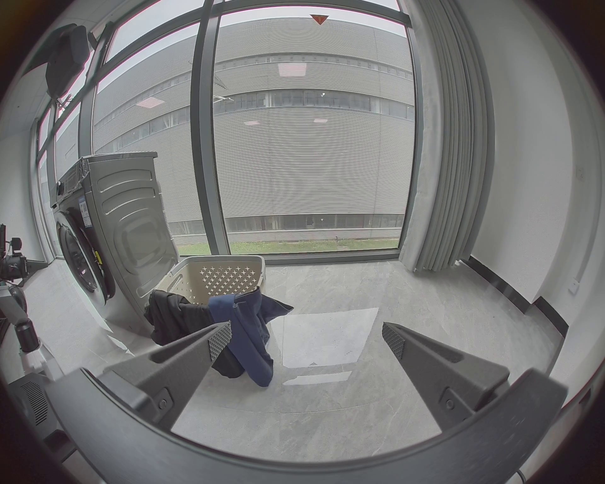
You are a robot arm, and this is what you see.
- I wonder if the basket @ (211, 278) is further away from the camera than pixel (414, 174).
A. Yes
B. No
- B
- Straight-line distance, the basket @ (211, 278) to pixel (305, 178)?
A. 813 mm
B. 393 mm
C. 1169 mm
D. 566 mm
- A
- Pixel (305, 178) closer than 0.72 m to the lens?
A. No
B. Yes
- A
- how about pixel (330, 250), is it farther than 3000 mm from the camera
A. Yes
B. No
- B
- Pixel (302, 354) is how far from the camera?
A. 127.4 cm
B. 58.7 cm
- B
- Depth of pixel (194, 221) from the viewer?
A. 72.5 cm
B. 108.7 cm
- B
